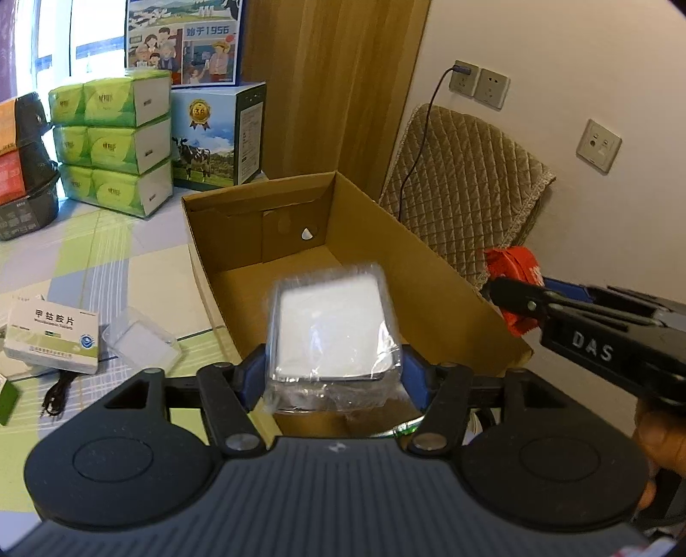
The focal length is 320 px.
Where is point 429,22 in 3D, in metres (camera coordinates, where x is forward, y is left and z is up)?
(0.667, -0.260, 0.705)

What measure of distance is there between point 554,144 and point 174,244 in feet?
2.504

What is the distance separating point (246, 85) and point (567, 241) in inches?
28.63

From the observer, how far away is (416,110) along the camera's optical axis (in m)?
0.773

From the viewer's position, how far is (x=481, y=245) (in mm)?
689

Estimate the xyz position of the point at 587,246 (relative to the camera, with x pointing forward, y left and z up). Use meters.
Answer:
(0.534, -0.539, 0.060)

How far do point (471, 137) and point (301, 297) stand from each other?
0.688m

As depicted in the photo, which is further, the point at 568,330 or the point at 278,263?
the point at 278,263

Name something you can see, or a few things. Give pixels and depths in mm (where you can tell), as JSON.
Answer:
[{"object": "open cardboard box", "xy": [266, 206], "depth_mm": 395}, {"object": "padded chair", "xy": [463, 189], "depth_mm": 706}, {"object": "clear plastic-wrapped white pack", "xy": [332, 328]}, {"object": "checked tablecloth", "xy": [129, 266], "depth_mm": 406}, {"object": "black cable", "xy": [58, 392]}, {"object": "white-green medicine box", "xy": [54, 334]}]

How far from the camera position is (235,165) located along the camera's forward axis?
535 mm

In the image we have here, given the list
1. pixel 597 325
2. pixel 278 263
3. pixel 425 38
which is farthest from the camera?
pixel 425 38

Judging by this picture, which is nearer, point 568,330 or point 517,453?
point 517,453

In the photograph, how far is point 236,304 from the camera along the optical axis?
393 mm

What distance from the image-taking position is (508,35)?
511 millimetres

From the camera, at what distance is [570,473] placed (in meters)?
0.041

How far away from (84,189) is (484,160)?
851 mm

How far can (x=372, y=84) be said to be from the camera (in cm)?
75.3

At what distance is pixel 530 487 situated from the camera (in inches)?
1.60
